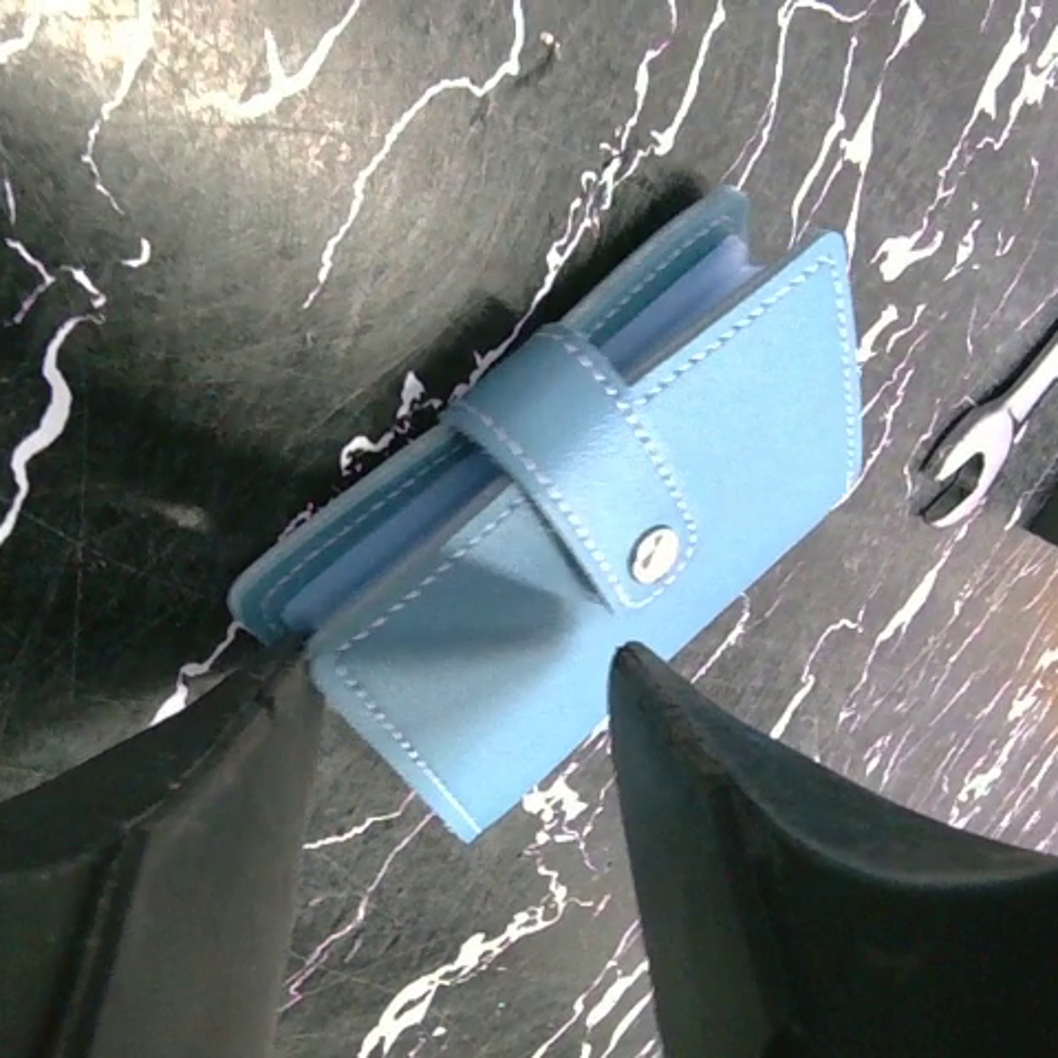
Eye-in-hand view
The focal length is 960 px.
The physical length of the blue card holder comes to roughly 10.4 centimeters.
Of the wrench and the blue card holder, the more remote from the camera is the wrench.
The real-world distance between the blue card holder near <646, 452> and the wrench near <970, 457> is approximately 17.1 centimeters.
